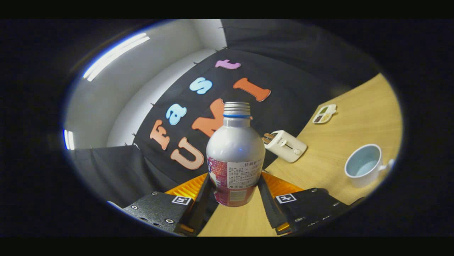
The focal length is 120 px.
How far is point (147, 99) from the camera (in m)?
1.305
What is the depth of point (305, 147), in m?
0.403
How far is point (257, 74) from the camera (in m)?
0.748
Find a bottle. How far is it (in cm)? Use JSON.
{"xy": [235, 147], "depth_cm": 9.8}
